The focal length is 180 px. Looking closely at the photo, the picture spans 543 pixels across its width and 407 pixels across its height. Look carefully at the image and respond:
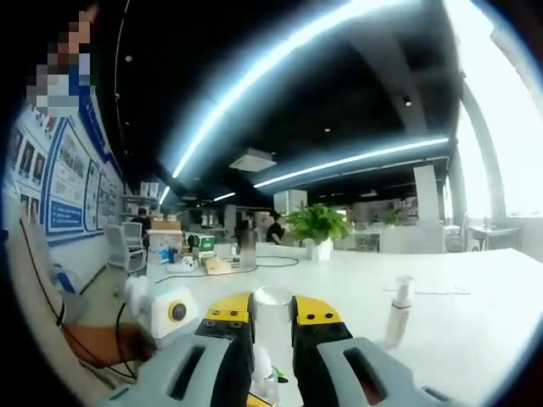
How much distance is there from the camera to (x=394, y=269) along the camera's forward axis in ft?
2.104

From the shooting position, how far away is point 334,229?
35.72 inches

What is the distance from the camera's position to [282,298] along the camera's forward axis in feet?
0.342

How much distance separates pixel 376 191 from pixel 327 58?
4.671 meters

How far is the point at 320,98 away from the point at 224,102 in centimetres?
139.8

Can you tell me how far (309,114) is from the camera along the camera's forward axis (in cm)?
263.3

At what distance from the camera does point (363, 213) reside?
5383mm

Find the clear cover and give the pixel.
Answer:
(270, 298)

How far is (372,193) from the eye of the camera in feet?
17.224

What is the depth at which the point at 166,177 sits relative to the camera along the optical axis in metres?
4.789

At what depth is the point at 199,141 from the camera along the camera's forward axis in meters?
3.271

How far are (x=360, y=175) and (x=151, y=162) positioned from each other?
6104mm

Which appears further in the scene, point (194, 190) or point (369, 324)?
point (194, 190)

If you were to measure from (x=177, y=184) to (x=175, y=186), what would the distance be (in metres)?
0.134

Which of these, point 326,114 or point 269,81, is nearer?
point 269,81

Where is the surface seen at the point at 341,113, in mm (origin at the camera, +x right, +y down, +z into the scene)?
(1025, -1573, 2527)

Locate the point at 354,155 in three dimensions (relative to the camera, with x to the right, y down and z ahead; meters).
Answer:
(1.751, -1.248, 3.808)

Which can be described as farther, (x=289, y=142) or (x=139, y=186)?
(x=139, y=186)
